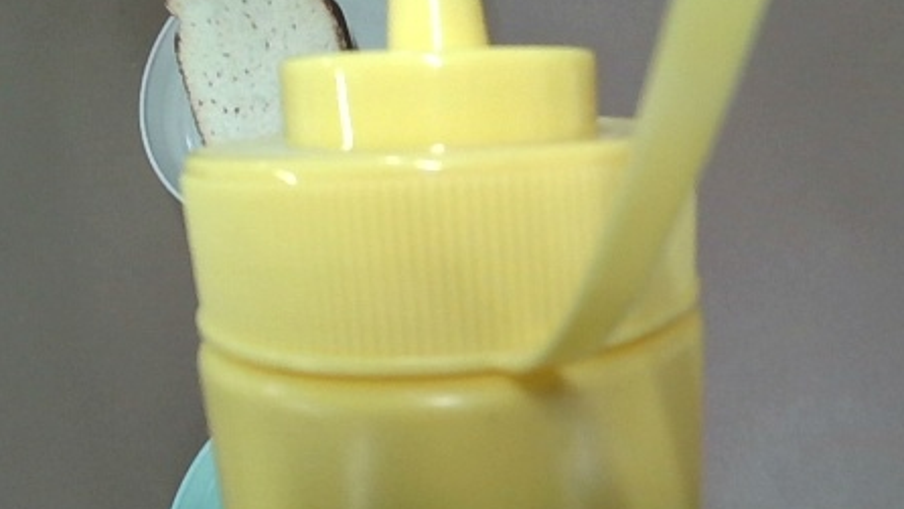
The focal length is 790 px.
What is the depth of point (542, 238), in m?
0.072
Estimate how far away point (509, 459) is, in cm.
7.5
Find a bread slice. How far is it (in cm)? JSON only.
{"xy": [252, 9], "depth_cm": 43.3}
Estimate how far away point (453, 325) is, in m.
0.072
